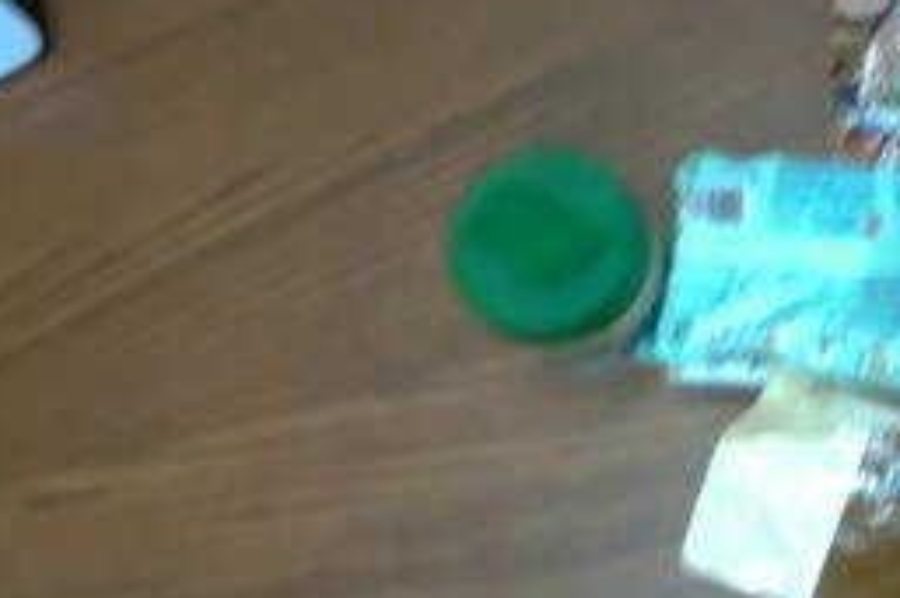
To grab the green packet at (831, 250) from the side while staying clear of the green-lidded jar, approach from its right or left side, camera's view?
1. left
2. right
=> 2. right
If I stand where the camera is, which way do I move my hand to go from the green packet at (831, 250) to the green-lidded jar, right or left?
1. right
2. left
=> 2. left
